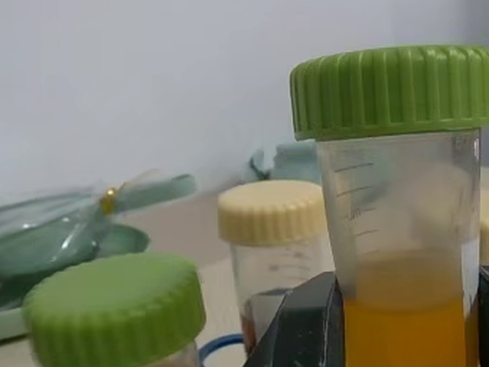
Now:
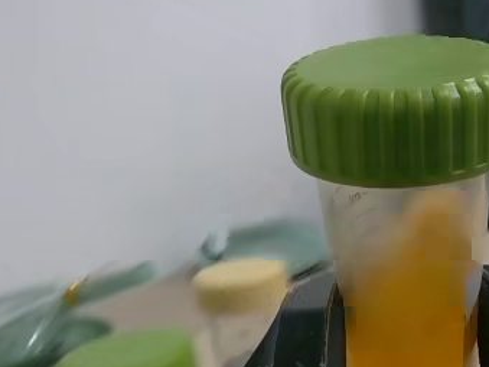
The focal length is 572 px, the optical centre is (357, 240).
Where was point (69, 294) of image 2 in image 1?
[106, 200]
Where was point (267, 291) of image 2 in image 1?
[299, 221]
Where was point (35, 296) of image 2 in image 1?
[72, 199]
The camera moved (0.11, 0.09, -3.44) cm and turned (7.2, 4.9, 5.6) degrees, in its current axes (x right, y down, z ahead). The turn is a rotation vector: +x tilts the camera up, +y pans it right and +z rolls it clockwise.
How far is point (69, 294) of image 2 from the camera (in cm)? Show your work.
Match in image 1: (106, 200)
Lens distortion: small
With the camera's turn undone = (106, 200) rotated by (-7.2, -4.9, -5.6) degrees = (45, 300)
Shift in x = 45 - 69 = -24 px
Pixels from centre = 45 - 357 = -312 px
Depth = (focal length * move right - pixels from centre * move ahead) / shift = (572 * 0.11 - (-312) * (-3.44)) / (-24) = (62.92 - 1073.28) / (-24) = -1010.36 / (-24) = 42.1 cm
